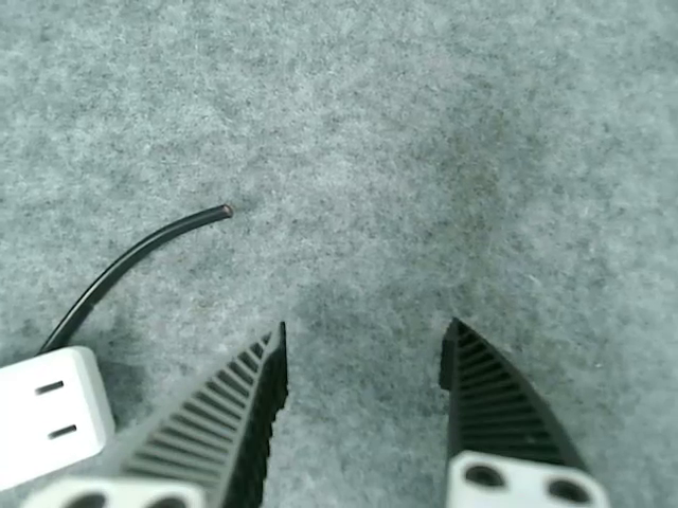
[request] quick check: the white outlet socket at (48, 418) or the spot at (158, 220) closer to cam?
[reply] The white outlet socket at (48, 418).
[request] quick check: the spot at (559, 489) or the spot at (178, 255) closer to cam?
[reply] The spot at (559, 489).
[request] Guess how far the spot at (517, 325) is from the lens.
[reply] ~14 cm.
